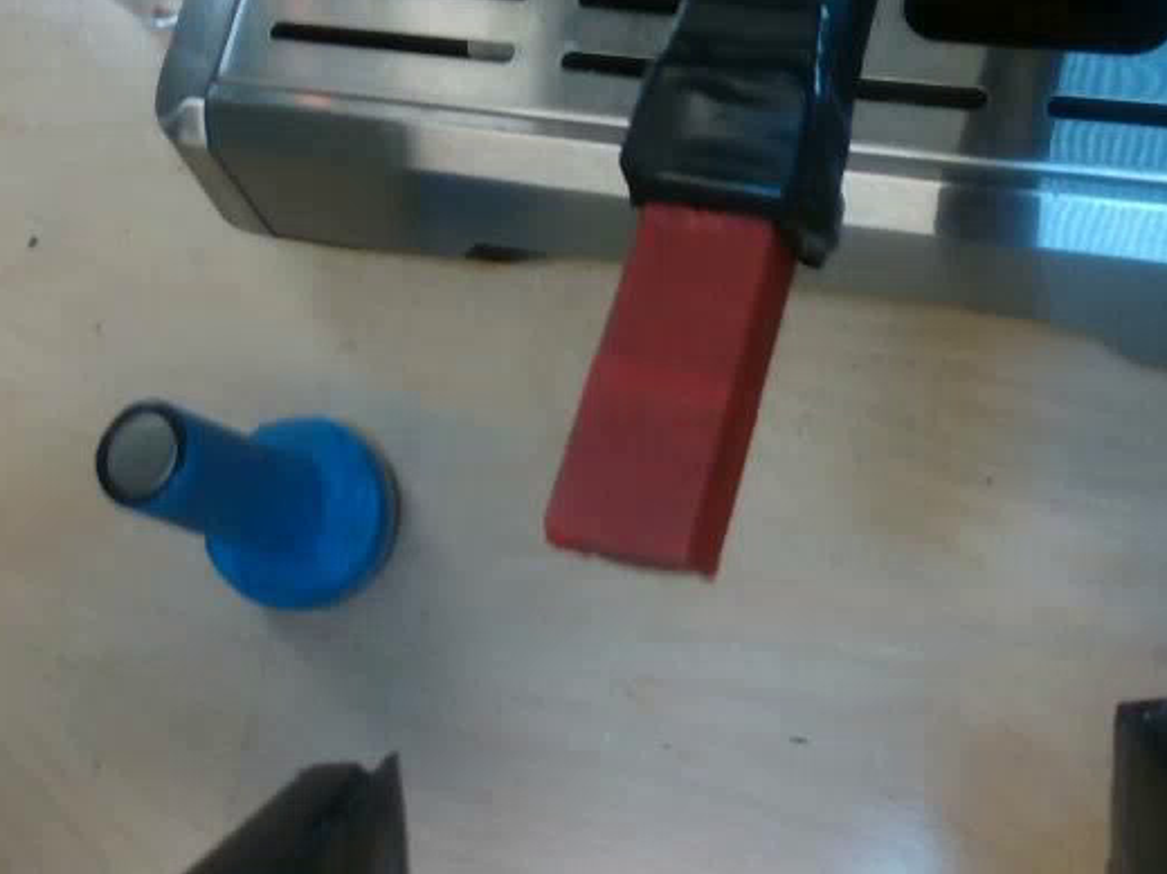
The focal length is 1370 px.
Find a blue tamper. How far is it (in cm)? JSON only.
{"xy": [270, 499], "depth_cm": 33.6}
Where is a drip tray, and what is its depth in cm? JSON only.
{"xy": [1114, 185], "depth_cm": 27.7}
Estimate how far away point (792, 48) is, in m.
0.181
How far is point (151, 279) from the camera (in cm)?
40.8
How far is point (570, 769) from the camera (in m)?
0.341
